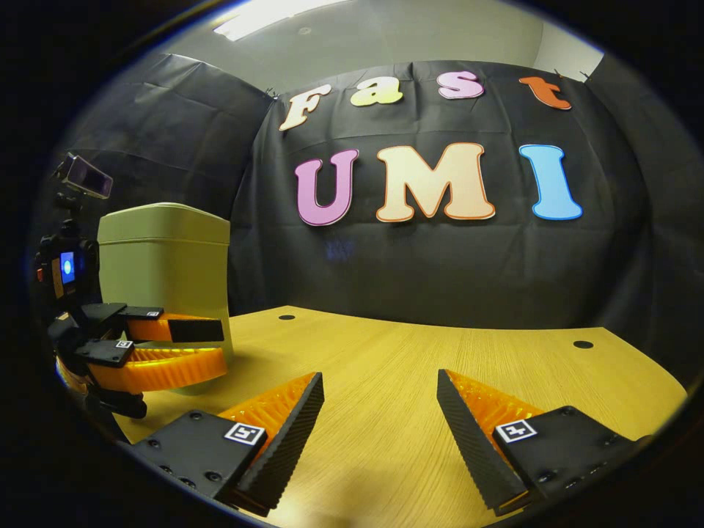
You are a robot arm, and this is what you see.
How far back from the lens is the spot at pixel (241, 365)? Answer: 392 mm.
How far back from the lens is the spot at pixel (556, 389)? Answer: 197 mm.
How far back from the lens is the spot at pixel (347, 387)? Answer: 328 mm.
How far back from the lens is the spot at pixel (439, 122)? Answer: 621 mm.
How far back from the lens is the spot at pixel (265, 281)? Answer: 1101 mm.
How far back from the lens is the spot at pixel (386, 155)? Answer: 721 mm.
